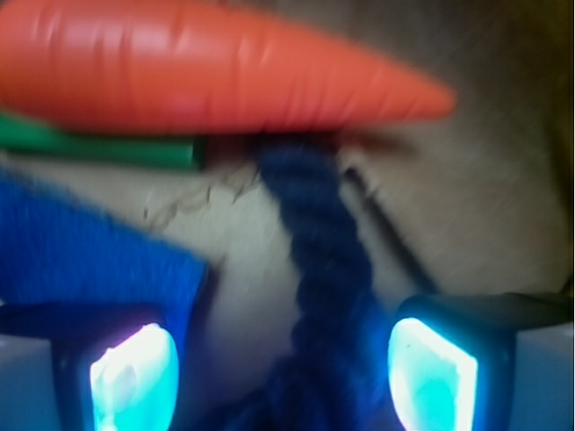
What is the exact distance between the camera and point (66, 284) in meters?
0.062

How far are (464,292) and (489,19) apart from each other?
7.9 centimetres

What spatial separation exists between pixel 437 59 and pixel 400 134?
28 mm

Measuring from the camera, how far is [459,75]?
0.084m

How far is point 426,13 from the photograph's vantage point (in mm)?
83

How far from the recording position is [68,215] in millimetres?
63

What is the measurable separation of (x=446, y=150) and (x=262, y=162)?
53 mm

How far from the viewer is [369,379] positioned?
6.9 cm

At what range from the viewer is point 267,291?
78 millimetres

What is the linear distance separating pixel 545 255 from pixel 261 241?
0.269 ft

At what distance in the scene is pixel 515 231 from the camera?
0.261ft

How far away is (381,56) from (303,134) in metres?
0.041

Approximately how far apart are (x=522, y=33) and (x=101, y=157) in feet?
0.401

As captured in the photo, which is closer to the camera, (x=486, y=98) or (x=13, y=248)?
(x=13, y=248)

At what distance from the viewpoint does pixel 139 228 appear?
7.9cm

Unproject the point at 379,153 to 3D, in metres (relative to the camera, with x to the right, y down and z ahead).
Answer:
(0.029, -0.018, 0.080)

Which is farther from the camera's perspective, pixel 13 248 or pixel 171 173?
pixel 171 173

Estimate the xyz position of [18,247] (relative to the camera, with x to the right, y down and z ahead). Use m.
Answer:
(-0.056, 0.006, 0.061)

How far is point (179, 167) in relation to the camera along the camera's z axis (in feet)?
0.253

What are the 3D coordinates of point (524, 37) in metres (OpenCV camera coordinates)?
(0.072, -0.052, 0.075)
